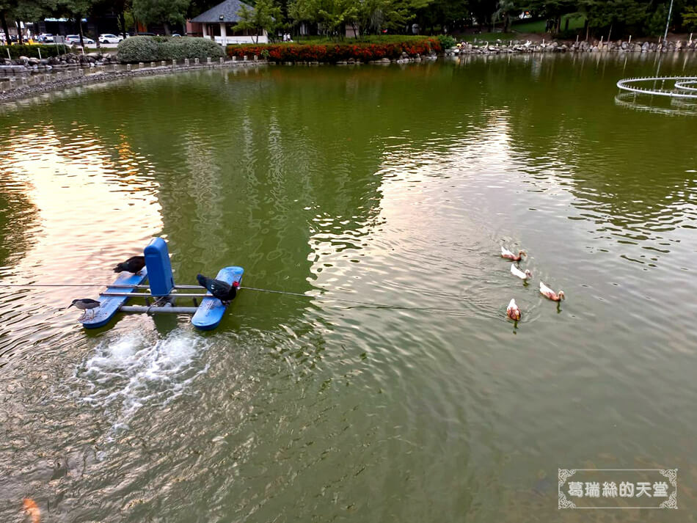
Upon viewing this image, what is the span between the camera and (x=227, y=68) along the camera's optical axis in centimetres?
5012

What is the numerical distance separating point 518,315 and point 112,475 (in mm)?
6723

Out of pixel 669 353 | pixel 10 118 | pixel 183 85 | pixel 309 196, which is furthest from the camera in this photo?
pixel 183 85

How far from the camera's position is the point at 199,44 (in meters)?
53.0

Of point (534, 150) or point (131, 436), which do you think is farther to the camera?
point (534, 150)

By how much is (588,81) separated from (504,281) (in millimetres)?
33409

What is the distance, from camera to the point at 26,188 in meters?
15.6

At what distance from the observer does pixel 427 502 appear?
5.72 metres

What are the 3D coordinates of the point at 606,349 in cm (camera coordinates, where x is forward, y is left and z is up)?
(803, -425, -145)

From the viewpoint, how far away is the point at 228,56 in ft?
182

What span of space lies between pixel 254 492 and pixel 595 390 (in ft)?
16.6

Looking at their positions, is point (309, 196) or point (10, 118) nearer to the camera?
point (309, 196)

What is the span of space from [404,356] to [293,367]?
1819 millimetres

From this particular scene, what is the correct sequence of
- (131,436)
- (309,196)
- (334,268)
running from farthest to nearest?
(309,196) → (334,268) → (131,436)

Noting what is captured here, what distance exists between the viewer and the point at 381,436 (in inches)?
258

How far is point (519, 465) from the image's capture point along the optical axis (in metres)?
6.12

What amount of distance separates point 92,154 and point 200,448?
16.6 m

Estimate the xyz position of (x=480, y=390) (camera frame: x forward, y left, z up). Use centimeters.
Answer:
(727, -197, -193)

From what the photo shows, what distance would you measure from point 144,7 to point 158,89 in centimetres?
3232

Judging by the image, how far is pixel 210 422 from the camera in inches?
262

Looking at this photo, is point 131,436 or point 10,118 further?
point 10,118

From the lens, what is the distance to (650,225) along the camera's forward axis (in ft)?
40.7

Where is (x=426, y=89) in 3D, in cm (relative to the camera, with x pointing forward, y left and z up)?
(3484, -558, 1232)
